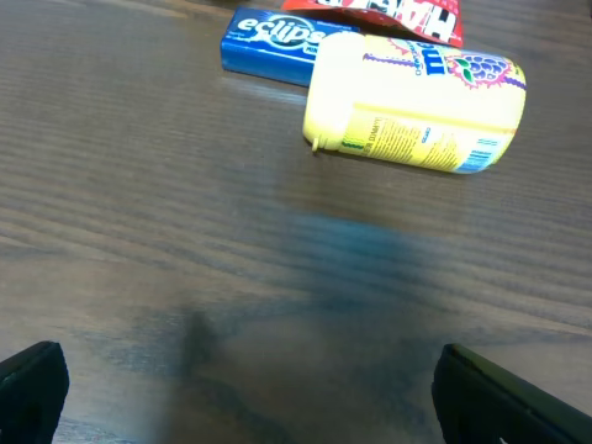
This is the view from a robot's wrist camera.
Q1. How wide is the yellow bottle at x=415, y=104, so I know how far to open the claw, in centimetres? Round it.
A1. 5 centimetres

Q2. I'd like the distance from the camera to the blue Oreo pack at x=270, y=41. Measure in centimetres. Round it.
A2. 23 centimetres

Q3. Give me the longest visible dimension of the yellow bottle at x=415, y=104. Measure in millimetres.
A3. 92 millimetres

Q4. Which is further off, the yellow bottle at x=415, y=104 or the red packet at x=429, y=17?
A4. The red packet

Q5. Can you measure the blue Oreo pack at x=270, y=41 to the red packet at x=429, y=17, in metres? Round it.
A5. 0.10 metres

